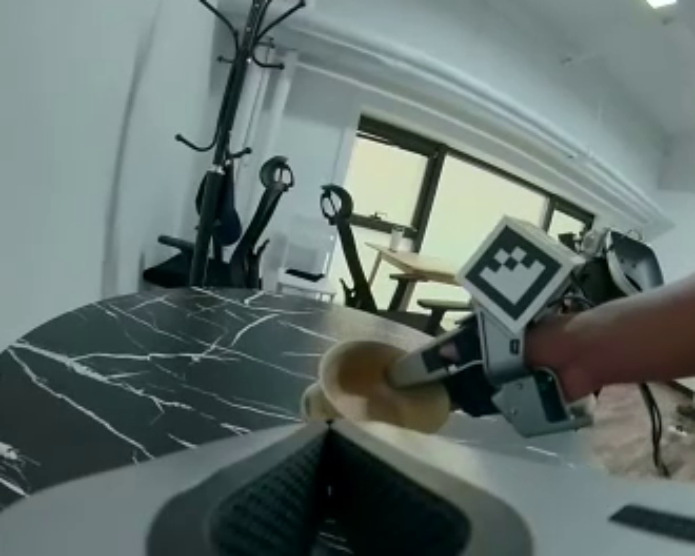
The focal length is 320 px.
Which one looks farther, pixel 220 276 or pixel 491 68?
pixel 491 68

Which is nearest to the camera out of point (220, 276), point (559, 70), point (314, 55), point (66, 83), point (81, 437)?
point (81, 437)

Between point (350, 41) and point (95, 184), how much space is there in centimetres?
169.8

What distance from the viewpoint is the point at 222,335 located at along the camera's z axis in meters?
0.464

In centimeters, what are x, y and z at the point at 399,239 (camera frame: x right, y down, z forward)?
(39.3, -29.4, 238.6)

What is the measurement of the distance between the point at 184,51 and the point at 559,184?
147.04 inches

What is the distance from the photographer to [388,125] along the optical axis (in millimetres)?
2605

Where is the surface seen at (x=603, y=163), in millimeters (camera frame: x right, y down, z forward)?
(2556, -1099, 2603)

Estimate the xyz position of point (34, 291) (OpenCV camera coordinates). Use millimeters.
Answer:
(-707, 40, 530)

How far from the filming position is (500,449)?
366mm

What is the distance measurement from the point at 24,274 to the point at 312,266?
78.35 inches

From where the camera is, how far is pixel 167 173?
1.428 meters

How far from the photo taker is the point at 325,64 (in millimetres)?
2071

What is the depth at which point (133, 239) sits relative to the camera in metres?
1.164

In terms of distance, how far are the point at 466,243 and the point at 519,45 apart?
2.038 m

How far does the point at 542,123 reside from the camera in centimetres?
217.5

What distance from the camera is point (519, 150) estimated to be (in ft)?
8.935

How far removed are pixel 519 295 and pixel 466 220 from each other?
3209mm

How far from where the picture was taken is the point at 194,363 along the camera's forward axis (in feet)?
1.215

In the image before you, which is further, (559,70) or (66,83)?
(559,70)

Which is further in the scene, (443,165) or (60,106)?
(443,165)

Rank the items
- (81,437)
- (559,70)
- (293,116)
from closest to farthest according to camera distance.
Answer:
(81,437) < (293,116) < (559,70)

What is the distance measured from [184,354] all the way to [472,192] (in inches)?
128.63
